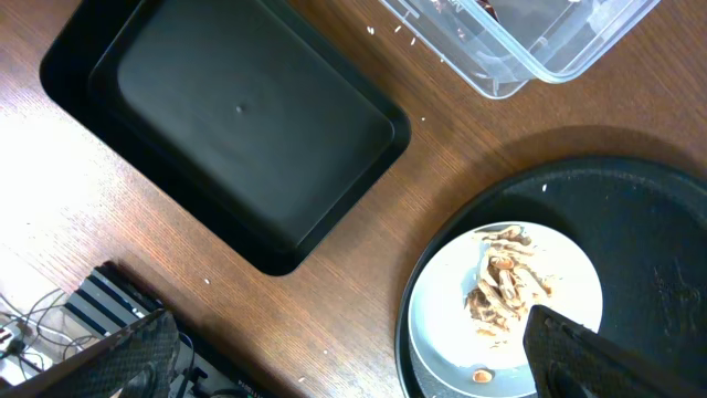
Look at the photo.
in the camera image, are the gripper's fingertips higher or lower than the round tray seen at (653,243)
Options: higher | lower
lower
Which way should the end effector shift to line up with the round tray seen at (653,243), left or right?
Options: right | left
right
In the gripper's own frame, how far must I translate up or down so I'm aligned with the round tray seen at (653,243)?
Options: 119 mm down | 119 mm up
119 mm down
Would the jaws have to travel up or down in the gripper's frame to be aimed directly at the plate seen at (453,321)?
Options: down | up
down
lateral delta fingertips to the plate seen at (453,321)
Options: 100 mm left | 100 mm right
100 mm right
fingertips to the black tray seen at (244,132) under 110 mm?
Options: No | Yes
No
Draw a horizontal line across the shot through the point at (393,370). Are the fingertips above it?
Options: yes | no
yes
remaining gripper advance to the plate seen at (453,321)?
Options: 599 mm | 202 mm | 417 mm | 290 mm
202 mm
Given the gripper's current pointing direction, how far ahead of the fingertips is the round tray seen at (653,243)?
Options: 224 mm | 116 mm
224 mm
